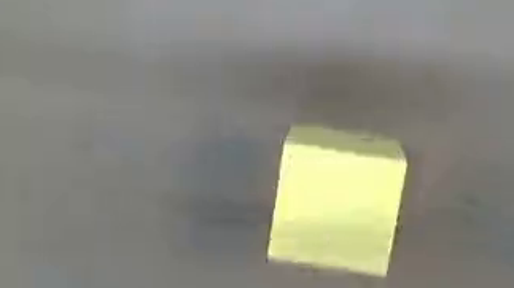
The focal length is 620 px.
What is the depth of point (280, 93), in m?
0.361
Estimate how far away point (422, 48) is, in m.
0.355
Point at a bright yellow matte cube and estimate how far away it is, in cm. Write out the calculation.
Location: (342, 179)
Edge pixels: (277, 190), (398, 210)
Apparent size = √((398 - 277)² + (210 - 190)²) = 123 px
Physical size ≈ 6.1 cm
Distance = focal length · physical size / apparent size = 620 · 6.1 / 123 = 30.7 cm
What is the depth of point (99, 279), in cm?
38.3
